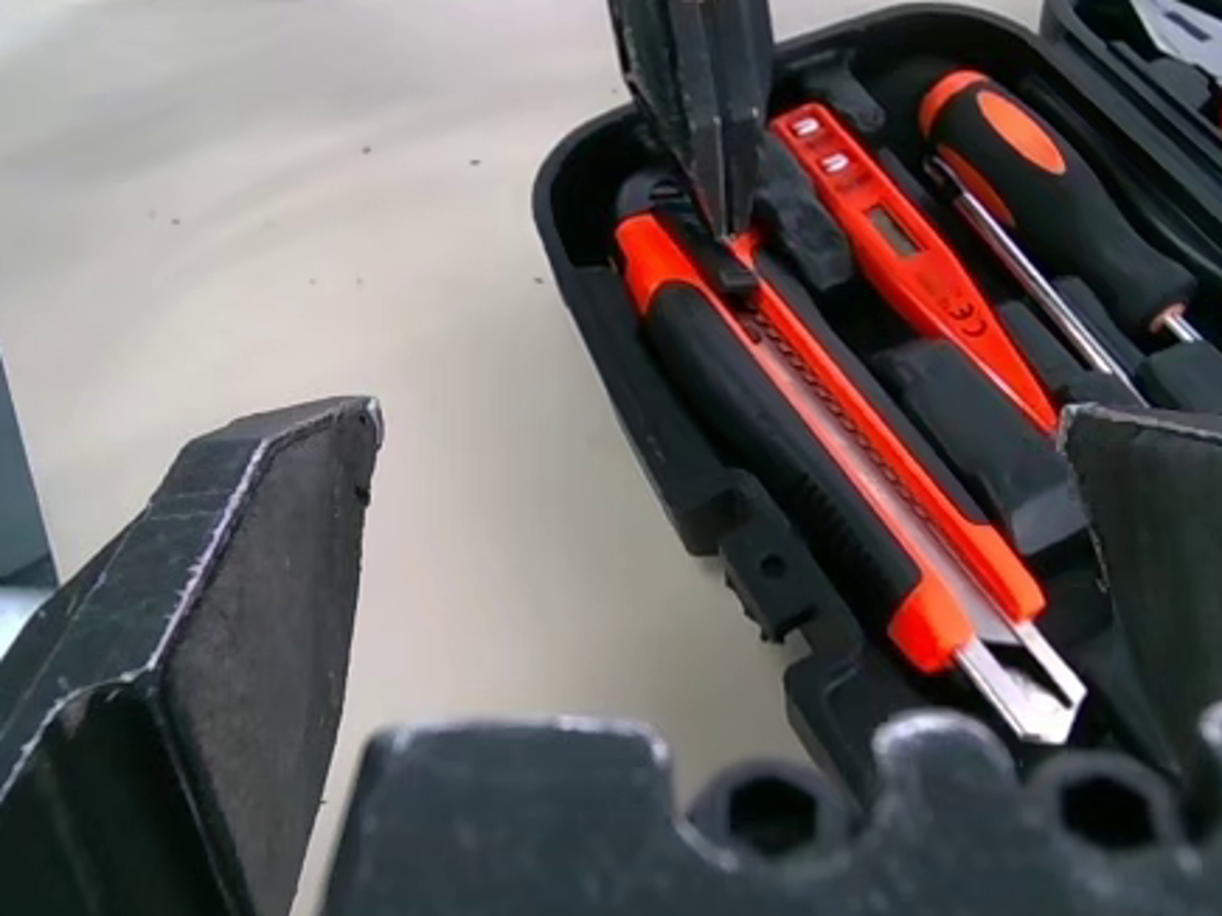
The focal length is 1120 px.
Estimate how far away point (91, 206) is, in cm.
29.2
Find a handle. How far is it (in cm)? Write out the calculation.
Position in the image: (1029, 175)
Endpoints: (1021, 236), (1088, 168)
Apparent size = √((1088 − 1021)² + (236 − 168)²) = 95 px
Actual size ≈ 2.2 cm
Distance from the camera = focal length × actual size ÷ apparent size = 1120 × 2.2 ÷ 95 = 25.9 cm
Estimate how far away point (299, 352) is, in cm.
26.5
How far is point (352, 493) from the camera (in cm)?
9.6
